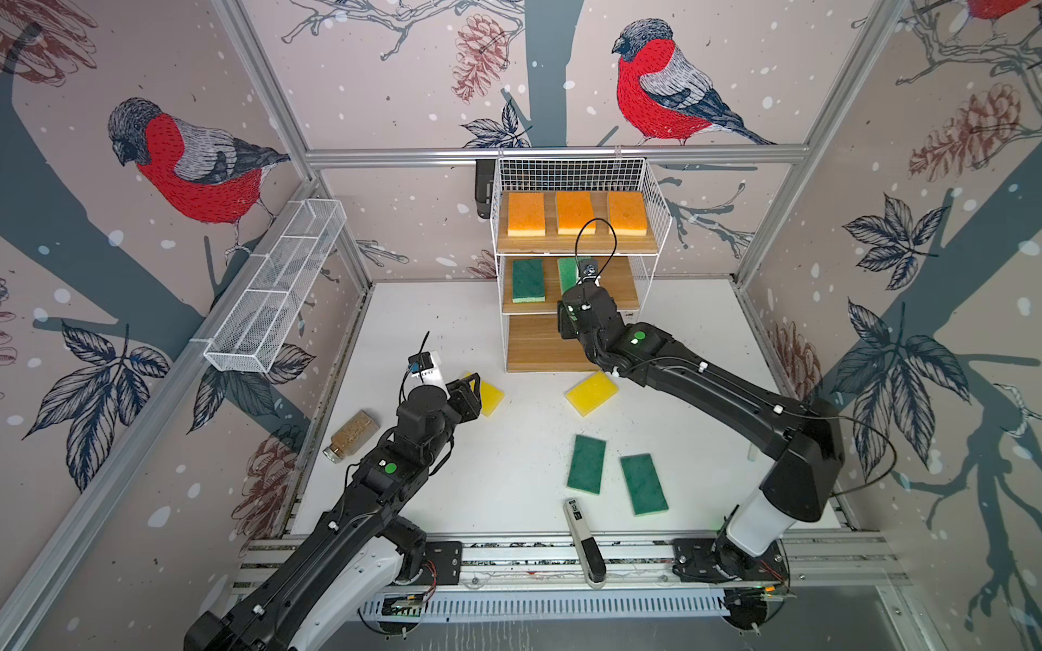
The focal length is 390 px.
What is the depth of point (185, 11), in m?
0.70
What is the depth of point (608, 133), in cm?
94.7
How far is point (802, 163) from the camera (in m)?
0.95
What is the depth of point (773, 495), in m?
0.48
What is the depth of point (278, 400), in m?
0.88
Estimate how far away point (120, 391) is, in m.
0.55
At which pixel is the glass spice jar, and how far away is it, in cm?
(358, 430), 87.8 cm
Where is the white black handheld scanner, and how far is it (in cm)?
(593, 567), 69.2 cm
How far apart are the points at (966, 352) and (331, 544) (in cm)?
95.5
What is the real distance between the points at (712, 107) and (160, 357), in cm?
115.2
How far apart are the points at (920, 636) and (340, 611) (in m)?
0.95
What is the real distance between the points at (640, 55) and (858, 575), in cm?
109.5
